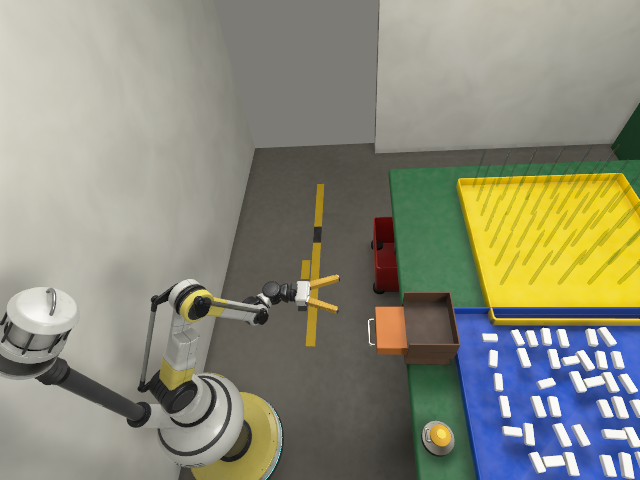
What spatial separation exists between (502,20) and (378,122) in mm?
1086

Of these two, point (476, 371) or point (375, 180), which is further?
point (375, 180)

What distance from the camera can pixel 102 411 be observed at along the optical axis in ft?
4.640

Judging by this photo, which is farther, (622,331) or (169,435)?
(622,331)

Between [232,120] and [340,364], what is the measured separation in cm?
201.1

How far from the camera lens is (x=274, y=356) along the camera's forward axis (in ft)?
7.693

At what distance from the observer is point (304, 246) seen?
2846 millimetres

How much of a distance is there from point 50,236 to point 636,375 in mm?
2129

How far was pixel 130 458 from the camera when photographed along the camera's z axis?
158.0 centimetres

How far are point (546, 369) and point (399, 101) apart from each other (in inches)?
87.98

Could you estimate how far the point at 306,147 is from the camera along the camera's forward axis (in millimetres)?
3558

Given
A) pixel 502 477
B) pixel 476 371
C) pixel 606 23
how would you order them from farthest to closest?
pixel 606 23 → pixel 476 371 → pixel 502 477

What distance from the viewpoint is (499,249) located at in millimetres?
1813

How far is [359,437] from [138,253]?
1.478 metres

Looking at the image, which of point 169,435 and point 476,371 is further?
point 476,371

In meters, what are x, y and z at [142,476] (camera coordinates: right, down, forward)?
(-0.787, 1.048, 1.663)

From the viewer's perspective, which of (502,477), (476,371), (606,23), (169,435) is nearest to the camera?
(502,477)

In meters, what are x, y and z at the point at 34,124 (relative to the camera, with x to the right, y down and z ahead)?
(-0.867, -0.351, 1.139)

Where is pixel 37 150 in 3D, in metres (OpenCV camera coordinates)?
(-0.864, -0.274, 1.148)

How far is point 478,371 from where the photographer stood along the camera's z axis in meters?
1.479

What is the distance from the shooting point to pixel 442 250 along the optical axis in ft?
6.068

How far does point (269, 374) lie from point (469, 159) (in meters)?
2.413

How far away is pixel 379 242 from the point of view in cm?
276.1
